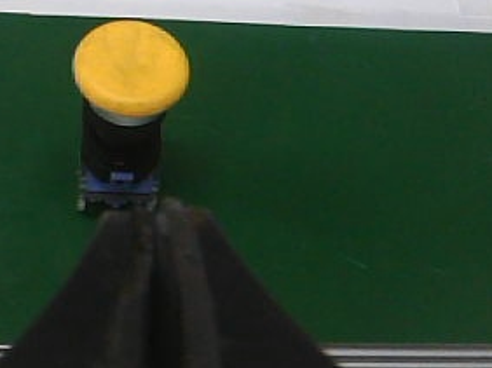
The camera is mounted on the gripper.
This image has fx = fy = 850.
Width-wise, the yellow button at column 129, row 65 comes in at 3.7 cm.
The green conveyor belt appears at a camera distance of 34.8 cm.
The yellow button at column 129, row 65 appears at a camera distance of 27.0 cm.
